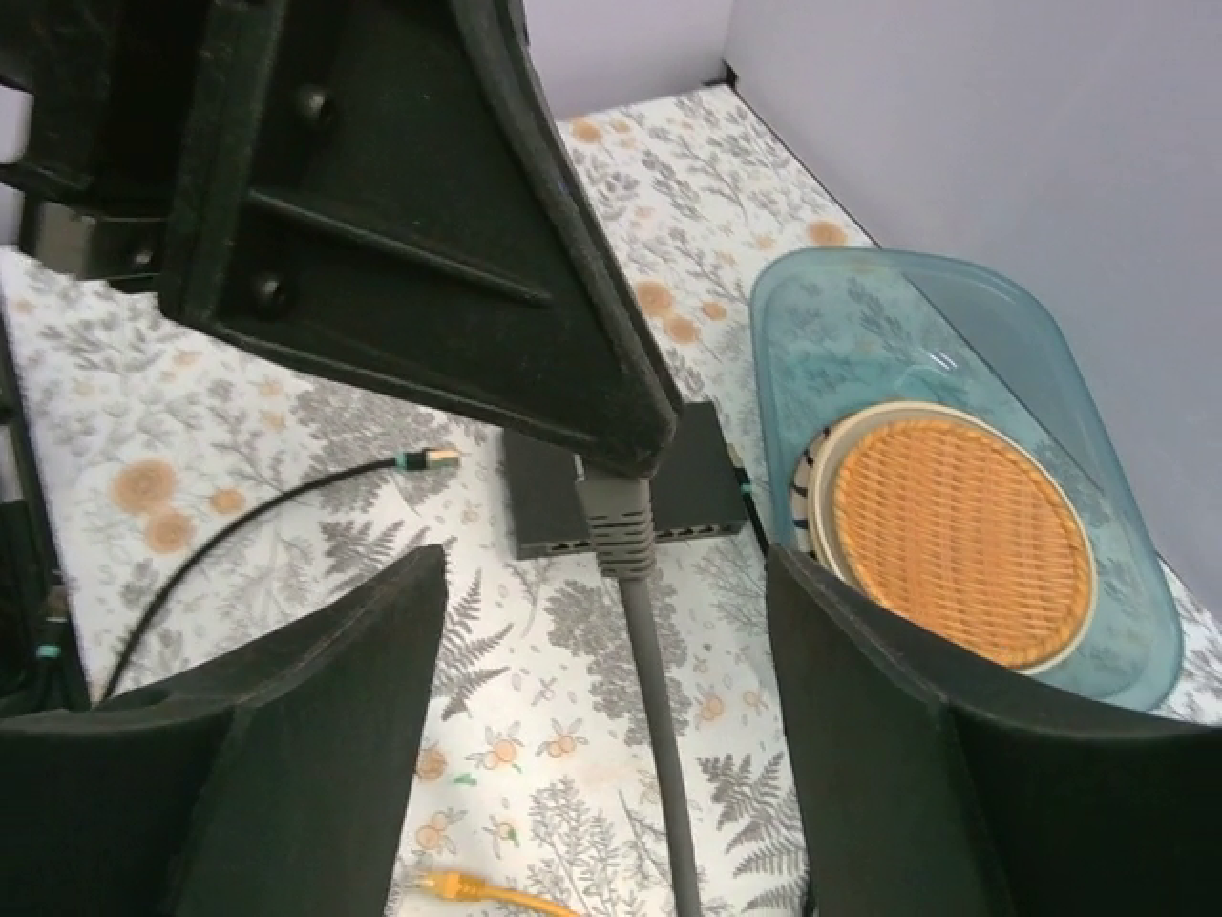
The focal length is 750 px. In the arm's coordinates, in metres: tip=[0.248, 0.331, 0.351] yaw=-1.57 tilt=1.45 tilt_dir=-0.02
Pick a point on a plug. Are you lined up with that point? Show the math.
Plug: at (613, 518)
Where the gripper would land if it went straight down: (604, 564)
Error right in the picture ≈ 0.001 m
Error up in the picture ≈ 0.007 m
Picture right, in the arm's axes = (cos(yaw), sin(yaw)) = (cos(-1.57), sin(-1.57)) = (0.001, -1.000)
Picture up, in the arm's axes = (-sin(yaw), cos(yaw)) = (1.000, 0.001)
Move = error right * picture right + error up * picture up = 0.001 * (0.001, -1.000) + 0.007 * (1.000, 0.001) = (0.007, -0.001) m
Goal = tip + move = (0.248, 0.331) + (0.007, -0.001) = (0.255, 0.330) m
Length of the move = sqrt(0.007^2 + (-0.001)^2) = 0.007 m
Lined up (within 0.02 m)? 0.007 < 0.02, so yes
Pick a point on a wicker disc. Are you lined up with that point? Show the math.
Wicker disc: at (955, 537)
Where the gripper would land if it went straight down: (604, 564)
Error right in the picture ≈ 0.273 m
Error up in the picture ≈ 0.172 m
Picture right, in the arm's axes = (cos(yaw), sin(yaw)) = (cos(-1.57), sin(-1.57)) = (0.001, -1.000)
Picture up, in the arm's axes = (-sin(yaw), cos(yaw)) = (1.000, 0.001)
Move = error right * picture right + error up * picture up = 0.273 * (0.001, -1.000) + 0.172 * (1.000, 0.001) = (0.172, -0.273) m
Goal = tip + move = (0.248, 0.331) + (0.172, -0.273) = (0.420, 0.058) m
Length of the move = sqrt(0.172^2 + (-0.273)^2) = 0.323 m
Lined up (within 0.02 m)? 0.323 >= 0.02, so no
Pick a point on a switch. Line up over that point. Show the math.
Switch: at (703, 490)
Where the gripper would land if it went straight down: (604, 564)
Error right in the picture ≈ 0.104 m
Error up in the picture ≈ 0.207 m
Picture right, in the arm's axes = (cos(yaw), sin(yaw)) = (cos(-1.57), sin(-1.57)) = (0.001, -1.000)
Picture up, in the arm's axes = (-sin(yaw), cos(yaw)) = (1.000, 0.001)
Move = error right * picture right + error up * picture up = 0.104 * (0.001, -1.000) + 0.207 * (1.000, 0.001) = (0.207, -0.104) m
Goal = tip + move = (0.248, 0.331) + (0.207, -0.104) = (0.455, 0.227) m
Length of the move = sqrt(0.207^2 + (-0.104)^2) = 0.232 m
Lined up to begin with (within 0.02 m)? 0.232 >= 0.02, so no
